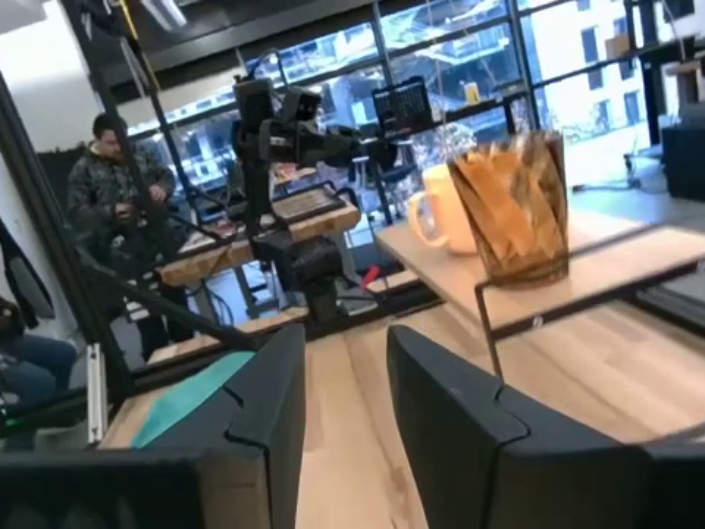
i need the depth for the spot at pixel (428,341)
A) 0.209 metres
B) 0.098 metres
B) 0.098 metres

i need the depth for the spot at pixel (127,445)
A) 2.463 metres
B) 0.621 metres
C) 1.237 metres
B) 0.621 metres

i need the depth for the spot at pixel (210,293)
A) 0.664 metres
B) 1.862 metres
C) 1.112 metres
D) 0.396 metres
B) 1.862 metres

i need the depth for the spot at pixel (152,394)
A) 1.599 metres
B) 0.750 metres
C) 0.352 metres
B) 0.750 metres

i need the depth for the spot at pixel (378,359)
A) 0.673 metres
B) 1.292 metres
A) 0.673 metres

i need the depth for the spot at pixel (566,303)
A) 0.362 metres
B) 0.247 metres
A) 0.362 metres

